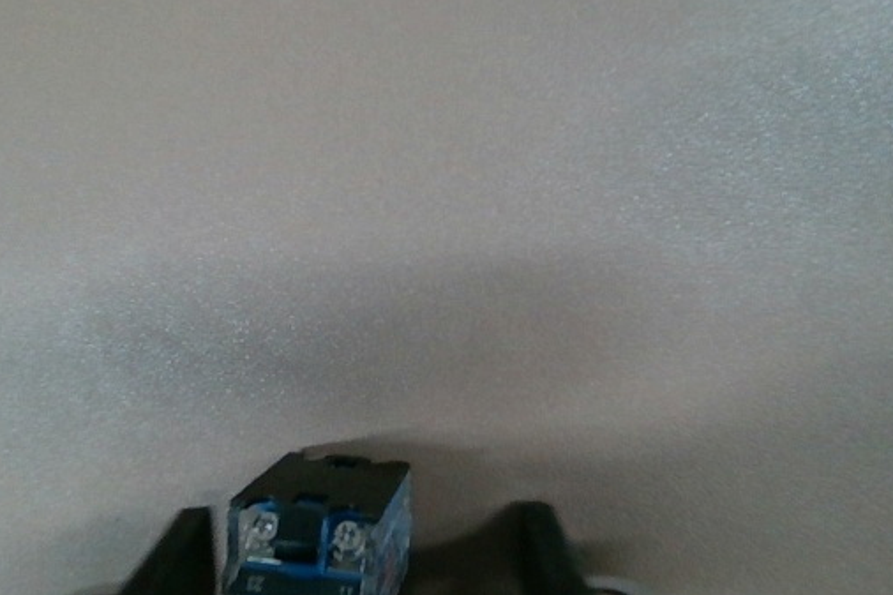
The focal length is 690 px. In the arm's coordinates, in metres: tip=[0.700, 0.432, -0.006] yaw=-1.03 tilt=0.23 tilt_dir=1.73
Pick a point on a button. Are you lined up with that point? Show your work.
Button: pixel (316, 562)
Where the gripper would land: (366, 530)
Error right in the picture ≈ 0.002 m
Error up in the picture ≈ 0.008 m (measured in the arm's xy plane; from this camera angle, the point appears below the landing spot)
Picture right, in the arm's axes = (cos(yaw), sin(yaw)) = (cos(-1.03), sin(-1.03)) = (0.515, -0.857)
Picture up, in the arm's axes = (-sin(yaw), cos(yaw)) = (0.857, 0.515)
Move = error right · picture right + error up · picture up = 0.002 · (0.515, -0.857) + 0.008 · (0.857, 0.515) = (0.008, 0.002) m
New position = tip + move = (0.700, 0.432) + (0.008, 0.002) = (0.708, 0.434) m
Length of the move = √(0.008² + 0.002²) = 0.008 m
Lined up (within 0.02 m)? 0.008 < 0.02, so yes
